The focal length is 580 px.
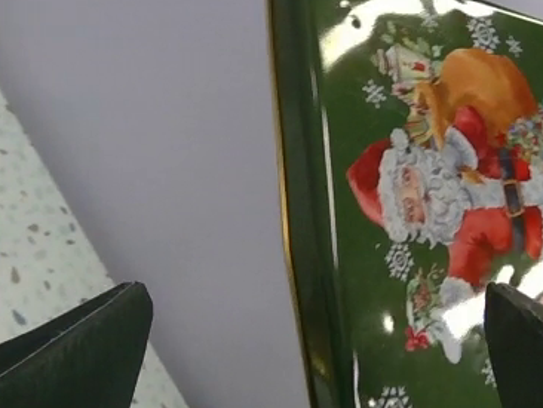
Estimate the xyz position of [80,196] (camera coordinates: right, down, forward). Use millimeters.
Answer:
(-277, -11, 889)

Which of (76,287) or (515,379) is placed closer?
(515,379)

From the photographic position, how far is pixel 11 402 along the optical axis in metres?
0.09

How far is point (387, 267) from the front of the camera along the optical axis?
181 millimetres

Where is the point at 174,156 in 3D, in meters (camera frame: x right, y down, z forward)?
(-0.139, -0.069, 0.867)

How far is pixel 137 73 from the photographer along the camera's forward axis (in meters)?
0.86

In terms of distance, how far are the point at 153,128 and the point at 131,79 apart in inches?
3.00

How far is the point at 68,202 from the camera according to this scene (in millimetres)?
885

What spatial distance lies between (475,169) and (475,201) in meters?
0.01

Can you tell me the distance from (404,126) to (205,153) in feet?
2.22

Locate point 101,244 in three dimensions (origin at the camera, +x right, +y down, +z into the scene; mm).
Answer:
(-247, 59, 888)

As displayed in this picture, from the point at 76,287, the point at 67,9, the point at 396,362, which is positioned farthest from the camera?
the point at 67,9

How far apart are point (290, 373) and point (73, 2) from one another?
0.63m

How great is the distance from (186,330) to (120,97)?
0.36 meters

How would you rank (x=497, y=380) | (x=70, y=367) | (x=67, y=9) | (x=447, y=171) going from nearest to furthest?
(x=70, y=367) < (x=497, y=380) < (x=447, y=171) < (x=67, y=9)

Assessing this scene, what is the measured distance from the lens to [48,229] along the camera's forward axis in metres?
0.80

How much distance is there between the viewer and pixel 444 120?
20.9cm

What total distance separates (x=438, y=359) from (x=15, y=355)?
128mm

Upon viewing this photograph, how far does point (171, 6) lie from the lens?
2.737 feet

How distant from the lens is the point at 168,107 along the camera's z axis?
2.813 feet

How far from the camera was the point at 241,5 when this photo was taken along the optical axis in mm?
816

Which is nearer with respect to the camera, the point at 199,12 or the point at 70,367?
the point at 70,367

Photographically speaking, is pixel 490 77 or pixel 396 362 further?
pixel 490 77
